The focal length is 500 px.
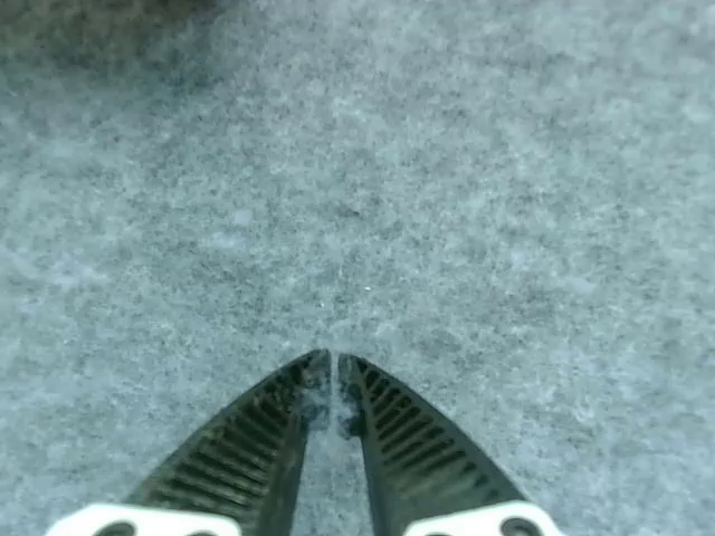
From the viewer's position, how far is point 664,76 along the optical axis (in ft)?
0.455

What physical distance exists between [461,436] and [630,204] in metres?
0.081

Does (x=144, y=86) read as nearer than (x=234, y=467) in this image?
No

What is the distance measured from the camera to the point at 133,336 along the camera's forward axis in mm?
146

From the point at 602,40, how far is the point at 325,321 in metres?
0.111

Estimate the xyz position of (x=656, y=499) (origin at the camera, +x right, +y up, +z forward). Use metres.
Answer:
(0.071, -0.057, 0.124)

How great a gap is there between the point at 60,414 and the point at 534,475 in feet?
0.433

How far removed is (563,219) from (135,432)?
13.2cm

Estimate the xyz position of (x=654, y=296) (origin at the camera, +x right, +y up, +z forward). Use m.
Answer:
(0.073, -0.007, 0.131)

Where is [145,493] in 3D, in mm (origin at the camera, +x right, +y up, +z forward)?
(-35, -35, 80)

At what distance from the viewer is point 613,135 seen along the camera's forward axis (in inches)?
5.42

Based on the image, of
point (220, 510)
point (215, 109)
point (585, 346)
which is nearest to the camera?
point (220, 510)

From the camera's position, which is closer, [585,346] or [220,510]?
[220,510]

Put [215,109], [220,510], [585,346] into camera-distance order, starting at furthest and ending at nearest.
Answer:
[215,109], [585,346], [220,510]

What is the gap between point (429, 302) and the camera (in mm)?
137

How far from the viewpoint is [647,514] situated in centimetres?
12.4

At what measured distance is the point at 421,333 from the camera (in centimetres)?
13.6

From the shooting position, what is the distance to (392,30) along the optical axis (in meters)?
0.150

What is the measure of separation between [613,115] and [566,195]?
0.026 m

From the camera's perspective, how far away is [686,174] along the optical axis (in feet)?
0.440

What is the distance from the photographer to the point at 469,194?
14.0cm
